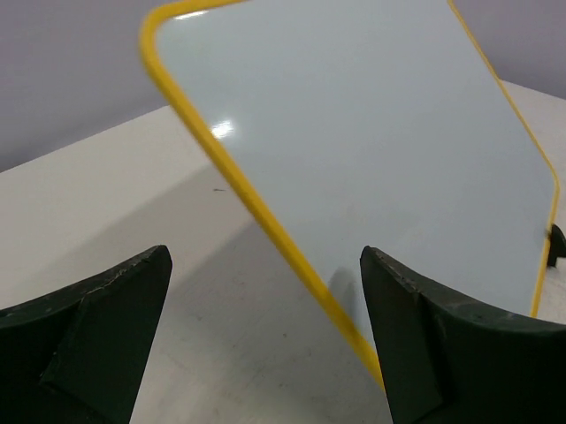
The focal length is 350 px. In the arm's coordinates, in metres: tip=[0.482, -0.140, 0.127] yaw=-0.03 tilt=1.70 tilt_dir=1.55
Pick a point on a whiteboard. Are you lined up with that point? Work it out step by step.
Whiteboard: pixel (358, 123)
Spot straight below the gripper: (254, 367)
Gap right in the image ≈ 0.050 m
Gap up in the image ≈ 0.085 m
Image right, in the arm's axes = (cos(yaw), sin(yaw)) = (cos(-0.03), sin(-0.03)) = (1.000, -0.030)
Image up, in the arm's axes = (-sin(yaw), cos(yaw)) = (0.030, 1.000)
Move = gap right · image right + gap up · image up = 0.050 · (1.000, -0.030) + 0.085 · (0.030, 1.000) = (0.053, 0.084) m
Goal = tip + move = (0.482, -0.140) + (0.053, 0.084) = (0.535, -0.056) m
Distance to move = √(0.053² + 0.084²) = 0.099 m
Lined up (within 0.02 m)? 0.099 ≥ 0.02, so no
